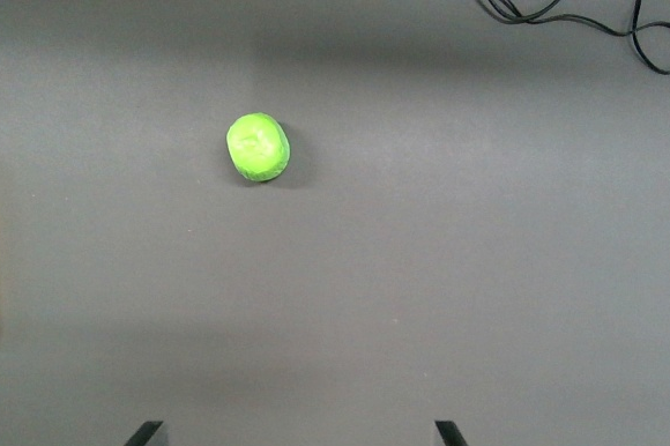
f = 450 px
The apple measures 0.067 m across.
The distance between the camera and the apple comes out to 0.485 m.
